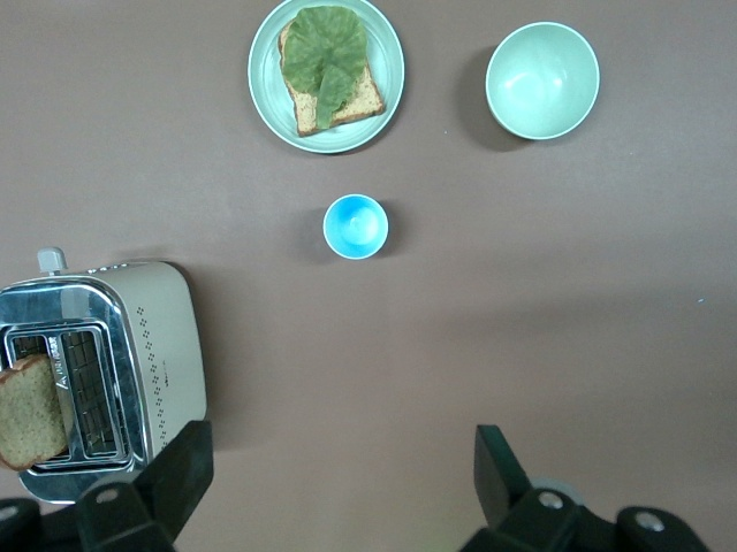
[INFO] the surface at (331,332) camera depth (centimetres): 64
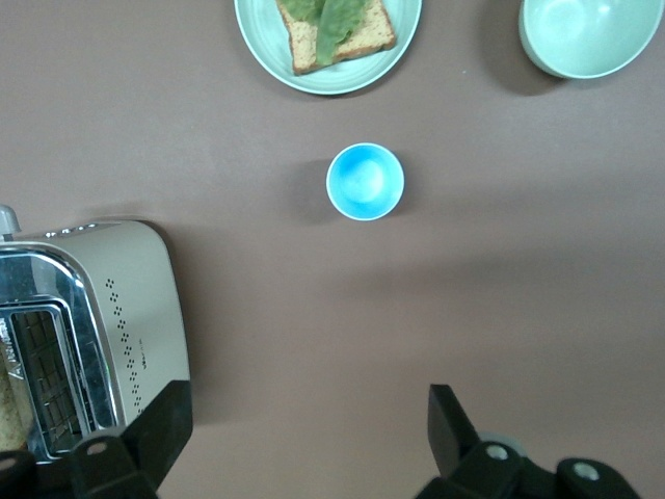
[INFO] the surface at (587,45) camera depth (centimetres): 44
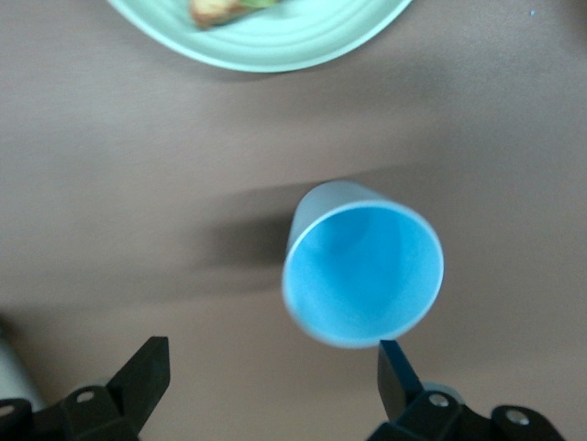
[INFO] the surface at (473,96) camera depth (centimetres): 22
